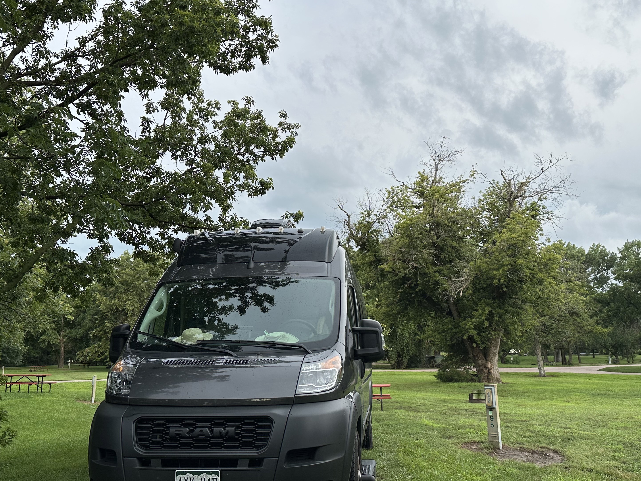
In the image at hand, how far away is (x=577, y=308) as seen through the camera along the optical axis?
35316mm

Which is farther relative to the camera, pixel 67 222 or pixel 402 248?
pixel 402 248

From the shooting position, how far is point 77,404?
16807mm

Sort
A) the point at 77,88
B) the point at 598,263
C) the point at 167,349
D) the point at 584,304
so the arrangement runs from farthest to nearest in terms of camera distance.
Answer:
the point at 598,263 → the point at 584,304 → the point at 77,88 → the point at 167,349

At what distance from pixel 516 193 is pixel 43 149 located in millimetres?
26676

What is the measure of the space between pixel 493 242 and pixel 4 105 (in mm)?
25340

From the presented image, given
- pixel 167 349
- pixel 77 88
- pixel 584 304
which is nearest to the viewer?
pixel 167 349

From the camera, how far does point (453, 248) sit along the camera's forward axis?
2734cm

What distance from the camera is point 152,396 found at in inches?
160

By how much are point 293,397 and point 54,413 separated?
1247cm

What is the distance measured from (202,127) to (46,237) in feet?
15.5

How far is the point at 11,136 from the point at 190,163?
4.26 meters

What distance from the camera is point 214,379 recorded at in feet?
13.5

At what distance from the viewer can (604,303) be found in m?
54.0

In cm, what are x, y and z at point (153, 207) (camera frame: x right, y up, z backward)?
(-269, 53, -878)

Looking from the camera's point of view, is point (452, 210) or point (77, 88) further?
point (452, 210)

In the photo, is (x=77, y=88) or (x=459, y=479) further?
(x=77, y=88)

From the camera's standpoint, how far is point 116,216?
227 inches

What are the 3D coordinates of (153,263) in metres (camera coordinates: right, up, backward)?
(-3.22, -0.45, -10.51)

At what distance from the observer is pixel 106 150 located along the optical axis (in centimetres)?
675

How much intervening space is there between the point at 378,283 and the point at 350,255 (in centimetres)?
210

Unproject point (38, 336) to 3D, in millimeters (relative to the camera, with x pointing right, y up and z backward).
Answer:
(-30201, -10281, -57678)

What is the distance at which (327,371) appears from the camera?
4.25 metres
